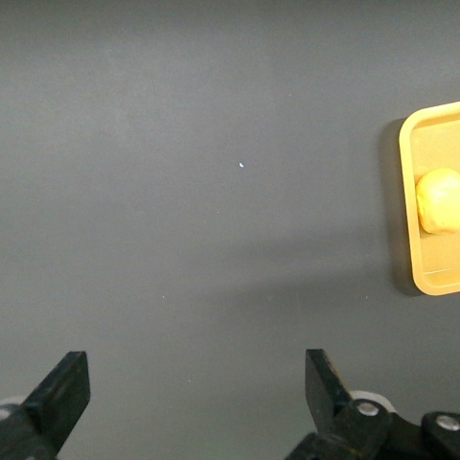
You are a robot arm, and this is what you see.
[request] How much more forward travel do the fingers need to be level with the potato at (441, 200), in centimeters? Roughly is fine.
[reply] Approx. 33 centimeters.
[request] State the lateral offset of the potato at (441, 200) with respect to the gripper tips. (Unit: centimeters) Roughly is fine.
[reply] Right 30 centimeters.
